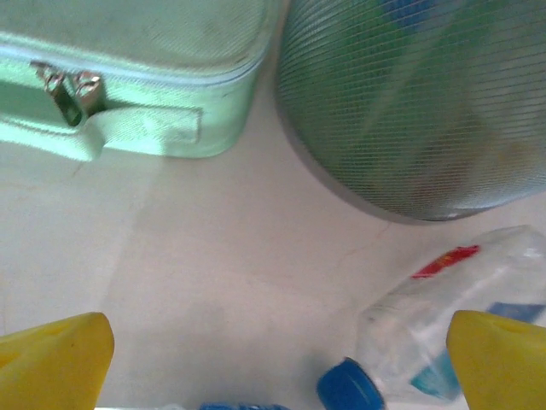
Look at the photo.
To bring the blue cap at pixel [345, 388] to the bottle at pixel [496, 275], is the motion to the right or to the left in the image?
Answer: Right
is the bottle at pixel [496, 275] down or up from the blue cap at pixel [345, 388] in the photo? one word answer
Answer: Up
